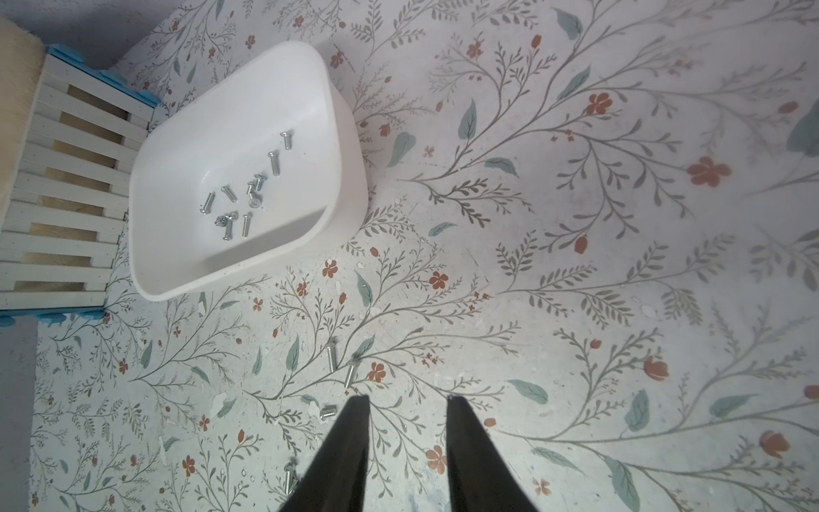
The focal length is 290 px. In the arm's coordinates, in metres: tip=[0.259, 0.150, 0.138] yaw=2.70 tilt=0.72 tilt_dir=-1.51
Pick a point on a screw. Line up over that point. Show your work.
Screw: at (211, 196)
Where the gripper would land: (474, 350)
Error right in the image ~ -0.295 m
Error up in the image ~ 0.142 m
Image right, in the arm's axes = (cos(yaw), sin(yaw)) = (cos(2.70), sin(2.70)) = (-0.904, 0.427)
Image up, in the arm's axes = (-sin(yaw), cos(yaw)) = (-0.427, -0.904)
Move = error right * image right + error up * image up = -0.295 * (-0.904, 0.427) + 0.142 * (-0.427, -0.904) = (0.206, -0.254) m
New position = tip + move = (0.259, 0.150) + (0.206, -0.254) = (0.465, -0.104) m
Length of the move = sqrt(0.206**2 + (-0.254)**2) = 0.327 m
Already lined up (within 0.02 m)? 0.327 >= 0.02, so no
